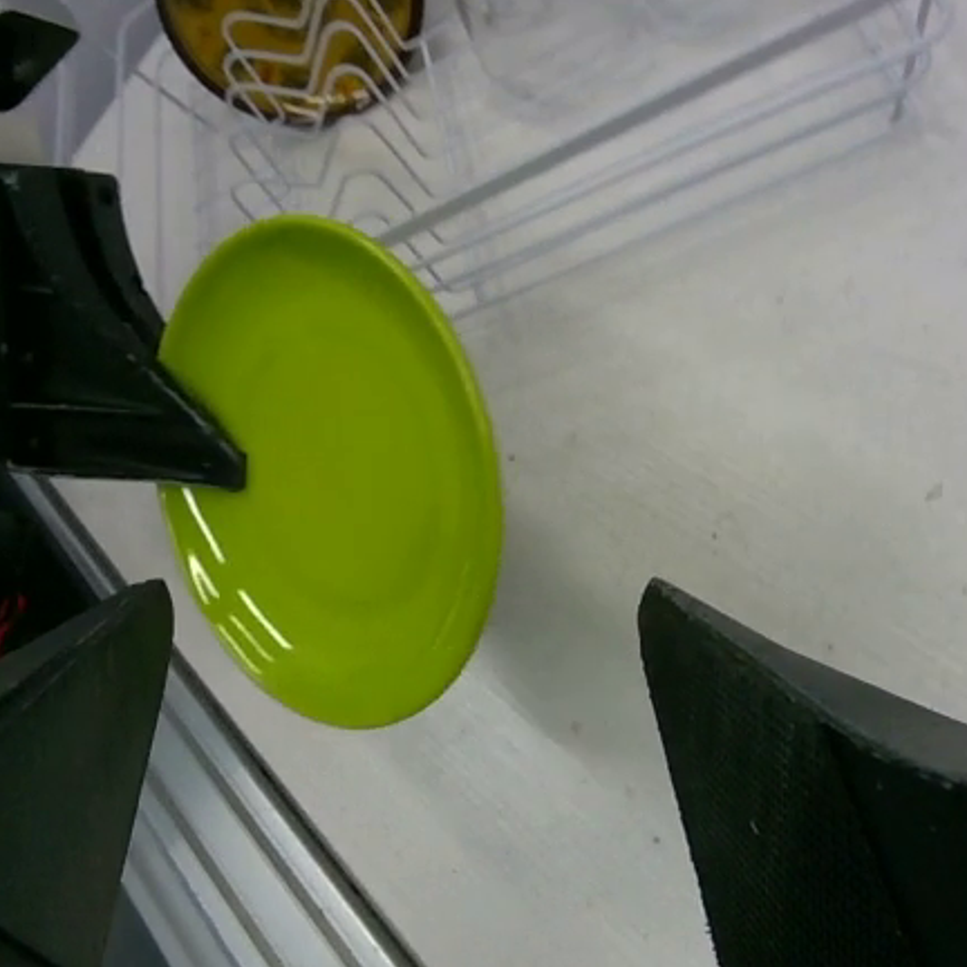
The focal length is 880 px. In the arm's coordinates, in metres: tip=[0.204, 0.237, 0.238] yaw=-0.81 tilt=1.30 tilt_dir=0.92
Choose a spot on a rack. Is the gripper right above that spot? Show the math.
Rack: at (654, 115)
Spot straight below the gripper: (702, 706)
Error right in the picture ≈ 0.012 m (measured in the arm's xy plane; from this camera angle, the point appears left of the landing spot)
Error up in the picture ≈ 0.276 m
Picture right, in the arm's axes = (cos(yaw), sin(yaw)) = (cos(-0.81), sin(-0.81)) = (0.689, -0.724)
Picture up, in the arm's axes = (-sin(yaw), cos(yaw)) = (0.724, 0.689)
Move = error right × picture right + error up × picture up = 0.012 × (0.689, -0.724) + 0.276 × (0.724, 0.689) = (0.208, 0.181) m
Target = tip + move = (0.204, 0.237) + (0.208, 0.181) = (0.412, 0.418) m
Length of the move = √(0.208² + 0.181²) = 0.276 m
Lined up (within 0.02 m)? 0.276 ≥ 0.02, so no
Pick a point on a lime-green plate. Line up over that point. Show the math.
Lime-green plate: at (341, 576)
Spot straight below the gripper: (702, 706)
Error right in the picture ≈ -0.076 m
Error up in the picture ≈ 0.030 m
Picture right, in the arm's axes = (cos(yaw), sin(yaw)) = (cos(-0.81), sin(-0.81)) = (0.689, -0.724)
Picture up, in the arm's axes = (-sin(yaw), cos(yaw)) = (0.724, 0.689)
Move = error right × picture right + error up × picture up = -0.076 × (0.689, -0.724) + 0.030 × (0.724, 0.689) = (-0.031, 0.076) m
Target = tip + move = (0.204, 0.237) + (-0.031, 0.076) = (0.173, 0.313) m
Length of the move = √((-0.031)² + 0.076²) = 0.082 m
Lined up to begin with (within 0.02 m)? 0.082 ≥ 0.02, so no
